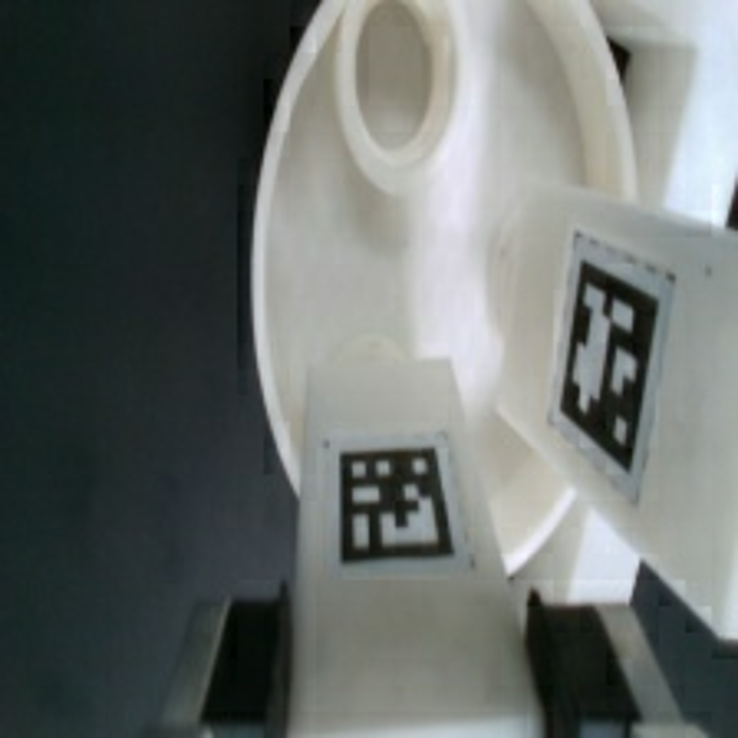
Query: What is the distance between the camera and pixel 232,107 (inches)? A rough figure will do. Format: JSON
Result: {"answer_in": 6}
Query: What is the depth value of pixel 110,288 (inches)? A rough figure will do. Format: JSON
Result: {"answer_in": 6}
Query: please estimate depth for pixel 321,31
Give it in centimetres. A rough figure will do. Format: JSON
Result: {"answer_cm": 12}
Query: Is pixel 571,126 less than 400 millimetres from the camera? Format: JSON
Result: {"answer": true}
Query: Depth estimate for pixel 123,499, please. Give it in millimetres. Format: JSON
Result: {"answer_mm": 161}
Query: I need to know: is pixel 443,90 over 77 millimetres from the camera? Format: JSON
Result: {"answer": true}
